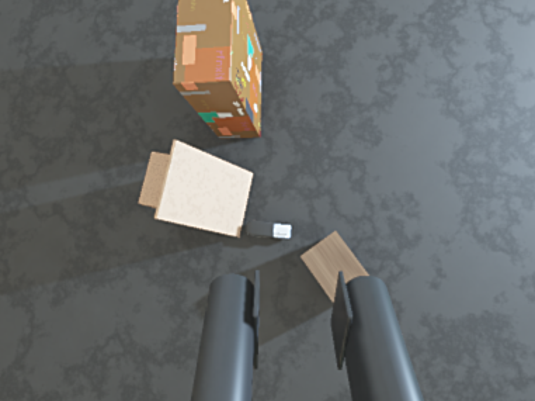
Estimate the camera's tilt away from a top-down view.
12°

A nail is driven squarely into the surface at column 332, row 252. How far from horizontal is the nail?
90°

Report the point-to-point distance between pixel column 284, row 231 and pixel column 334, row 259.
2.5 inches

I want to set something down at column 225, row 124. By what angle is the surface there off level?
90°

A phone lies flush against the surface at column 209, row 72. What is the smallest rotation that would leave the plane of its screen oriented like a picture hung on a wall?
90°

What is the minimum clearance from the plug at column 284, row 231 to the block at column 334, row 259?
0.9 inches

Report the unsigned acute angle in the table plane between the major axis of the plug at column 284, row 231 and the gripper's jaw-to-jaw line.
5°

